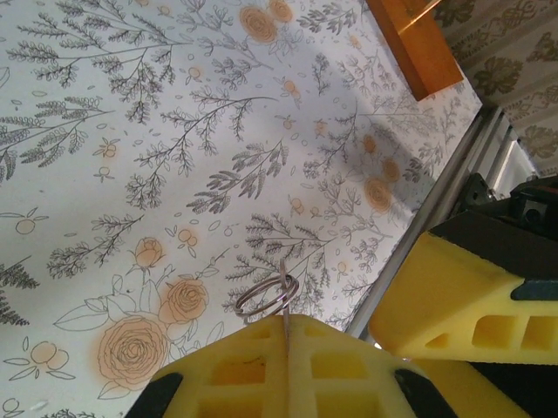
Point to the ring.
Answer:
[266,296]

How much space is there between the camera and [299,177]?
299mm

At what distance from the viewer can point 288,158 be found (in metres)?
0.297

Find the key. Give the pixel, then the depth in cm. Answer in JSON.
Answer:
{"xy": [285, 320], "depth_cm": 8.6}

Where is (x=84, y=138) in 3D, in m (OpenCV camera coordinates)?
(-0.123, -0.044, 0.210)

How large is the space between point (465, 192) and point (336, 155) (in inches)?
8.33

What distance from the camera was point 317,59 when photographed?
0.354 metres

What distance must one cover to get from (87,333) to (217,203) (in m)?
0.114

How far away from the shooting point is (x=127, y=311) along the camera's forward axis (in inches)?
7.83

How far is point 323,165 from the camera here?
0.319 meters

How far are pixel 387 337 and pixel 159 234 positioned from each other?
0.547 feet

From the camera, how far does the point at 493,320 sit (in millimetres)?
92

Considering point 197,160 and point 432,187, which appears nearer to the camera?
point 197,160

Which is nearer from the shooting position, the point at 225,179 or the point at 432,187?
the point at 225,179

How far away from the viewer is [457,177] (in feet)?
1.471

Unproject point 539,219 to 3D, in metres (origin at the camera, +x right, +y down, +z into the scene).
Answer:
(0.104, 0.004, 0.136)

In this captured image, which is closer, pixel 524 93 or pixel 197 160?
pixel 197 160

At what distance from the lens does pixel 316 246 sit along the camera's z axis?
0.951 ft

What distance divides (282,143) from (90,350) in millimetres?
206
